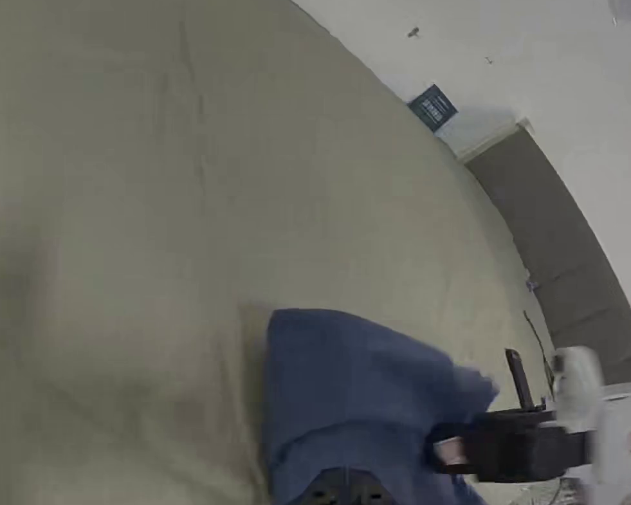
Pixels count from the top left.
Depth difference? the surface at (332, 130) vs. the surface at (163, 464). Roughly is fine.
0.35 m
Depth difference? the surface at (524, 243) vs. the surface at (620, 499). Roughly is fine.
0.95 m
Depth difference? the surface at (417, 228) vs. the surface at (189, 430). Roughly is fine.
0.39 m
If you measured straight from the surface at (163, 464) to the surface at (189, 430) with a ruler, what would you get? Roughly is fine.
0.02 m
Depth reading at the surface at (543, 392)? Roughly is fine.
0.71 m
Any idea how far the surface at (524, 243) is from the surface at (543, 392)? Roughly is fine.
0.56 m
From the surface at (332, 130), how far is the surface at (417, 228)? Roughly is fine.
0.20 m
